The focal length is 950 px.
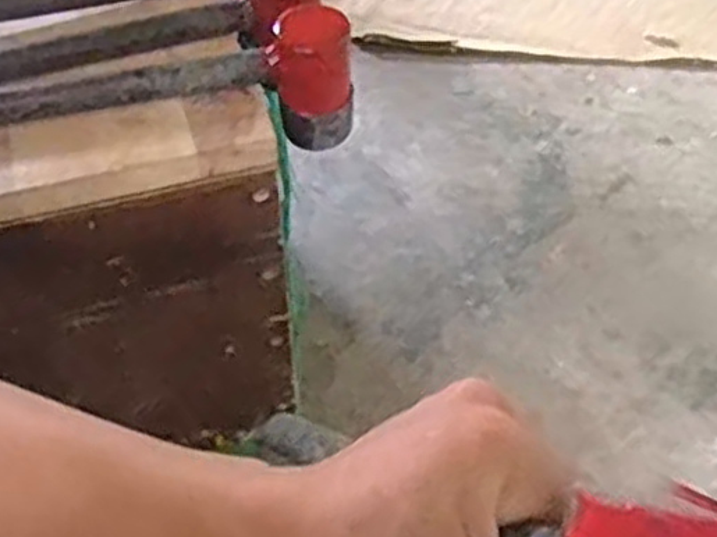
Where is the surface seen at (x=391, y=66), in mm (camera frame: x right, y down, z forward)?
(39, -243, 1135)

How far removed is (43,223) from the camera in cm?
53.4

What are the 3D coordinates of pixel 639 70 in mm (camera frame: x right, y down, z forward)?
(328, -233, 1128)

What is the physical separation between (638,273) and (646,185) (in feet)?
0.406

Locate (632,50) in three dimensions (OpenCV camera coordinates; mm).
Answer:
(326, -261, 1150)

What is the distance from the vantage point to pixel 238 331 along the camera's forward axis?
0.650 m

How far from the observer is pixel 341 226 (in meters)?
0.949

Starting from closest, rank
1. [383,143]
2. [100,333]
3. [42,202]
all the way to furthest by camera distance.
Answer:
[42,202], [100,333], [383,143]

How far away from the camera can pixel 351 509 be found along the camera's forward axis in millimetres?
265

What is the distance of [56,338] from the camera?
60.5 cm

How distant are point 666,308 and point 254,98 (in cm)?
48.7

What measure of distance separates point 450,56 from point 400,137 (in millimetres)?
161

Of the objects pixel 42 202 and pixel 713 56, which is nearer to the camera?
pixel 42 202

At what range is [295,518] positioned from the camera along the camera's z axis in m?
0.270

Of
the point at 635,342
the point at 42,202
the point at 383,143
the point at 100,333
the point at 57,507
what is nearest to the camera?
the point at 57,507

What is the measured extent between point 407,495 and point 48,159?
35.4cm

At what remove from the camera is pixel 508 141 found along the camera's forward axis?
1.035m

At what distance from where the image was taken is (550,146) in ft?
3.381

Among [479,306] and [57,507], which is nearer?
[57,507]

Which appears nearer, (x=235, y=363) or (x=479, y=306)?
(x=235, y=363)

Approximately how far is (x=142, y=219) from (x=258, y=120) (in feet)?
0.294

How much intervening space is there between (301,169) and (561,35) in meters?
0.390

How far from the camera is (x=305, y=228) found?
0.944 meters
